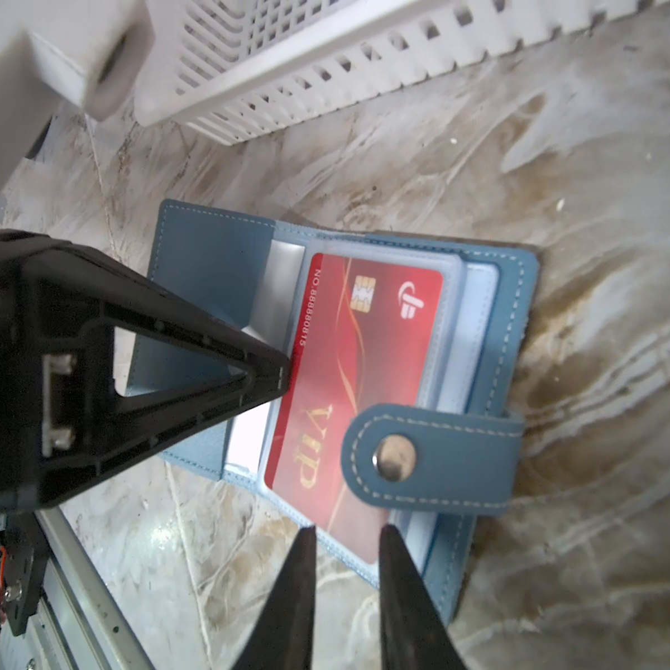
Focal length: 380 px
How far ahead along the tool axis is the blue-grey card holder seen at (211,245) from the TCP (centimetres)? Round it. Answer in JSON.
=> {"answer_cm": 9}
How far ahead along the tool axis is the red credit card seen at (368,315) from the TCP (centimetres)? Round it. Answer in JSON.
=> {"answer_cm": 5}
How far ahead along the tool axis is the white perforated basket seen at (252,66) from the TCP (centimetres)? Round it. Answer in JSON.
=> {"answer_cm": 8}
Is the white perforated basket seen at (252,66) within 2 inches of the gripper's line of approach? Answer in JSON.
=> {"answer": false}
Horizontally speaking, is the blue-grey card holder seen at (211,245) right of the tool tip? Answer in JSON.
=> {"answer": false}
